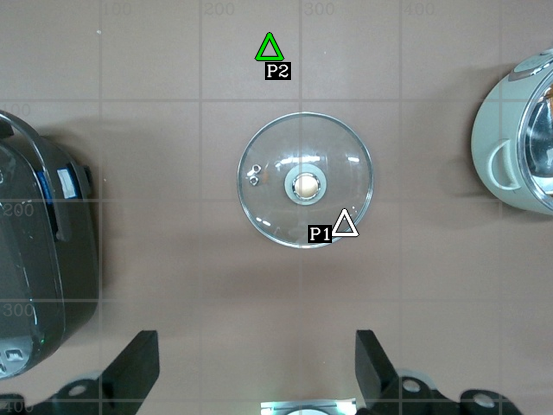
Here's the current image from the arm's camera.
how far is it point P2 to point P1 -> roughly 328 millimetres
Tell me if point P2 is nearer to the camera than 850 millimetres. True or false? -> true
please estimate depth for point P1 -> roughly 606 millimetres
